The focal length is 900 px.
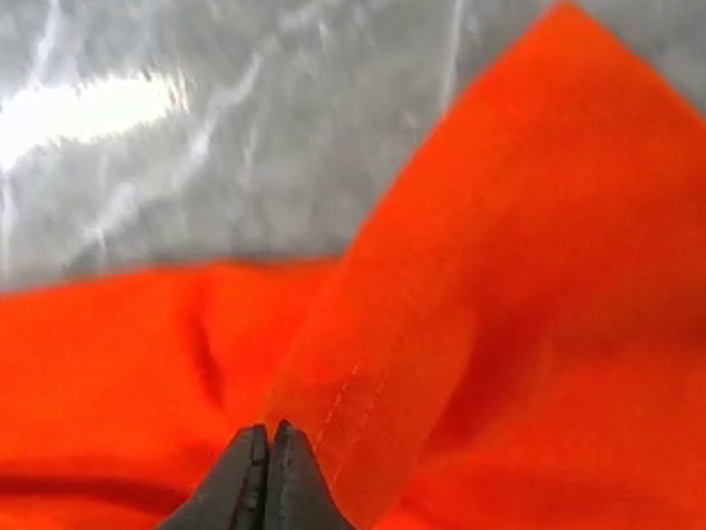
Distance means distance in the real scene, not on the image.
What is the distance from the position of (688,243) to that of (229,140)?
11.5cm

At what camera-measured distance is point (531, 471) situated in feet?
0.75

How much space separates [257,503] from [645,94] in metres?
0.15

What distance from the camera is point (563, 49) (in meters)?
0.22

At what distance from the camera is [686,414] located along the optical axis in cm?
22.8

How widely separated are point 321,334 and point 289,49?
2.75 inches

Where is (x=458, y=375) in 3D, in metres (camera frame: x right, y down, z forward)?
(0.026, 0.028, 0.224)

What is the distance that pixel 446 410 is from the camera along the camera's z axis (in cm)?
22.8

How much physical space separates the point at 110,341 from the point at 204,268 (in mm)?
30

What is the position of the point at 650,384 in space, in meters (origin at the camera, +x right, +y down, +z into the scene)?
(0.074, 0.030, 0.228)

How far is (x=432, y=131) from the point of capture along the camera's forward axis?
22.6 cm

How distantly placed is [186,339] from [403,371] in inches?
2.14

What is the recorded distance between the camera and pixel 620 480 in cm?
22.9

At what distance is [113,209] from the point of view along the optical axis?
22.9cm

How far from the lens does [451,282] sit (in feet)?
0.73

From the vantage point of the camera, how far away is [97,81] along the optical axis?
0.734 ft

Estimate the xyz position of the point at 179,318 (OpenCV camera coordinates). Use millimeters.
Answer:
(-44, 14, 223)

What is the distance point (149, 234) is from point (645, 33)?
13.1cm
